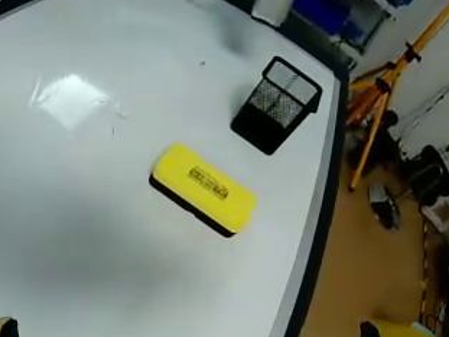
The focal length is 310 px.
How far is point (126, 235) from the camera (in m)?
0.282
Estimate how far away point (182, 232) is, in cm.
30.4
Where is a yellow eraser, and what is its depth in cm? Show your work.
Pixel: (189, 180)
Edge pixels: (159, 159), (247, 220)
Span in pixels = √((247 - 159)² + (220 - 159)²) = 107 px
Actual span ≈ 10.9 cm
Distance from the camera = focal length · actual span / span in pixels = 310 · 10.9 / 107 = 31.6 cm
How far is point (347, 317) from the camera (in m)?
1.267
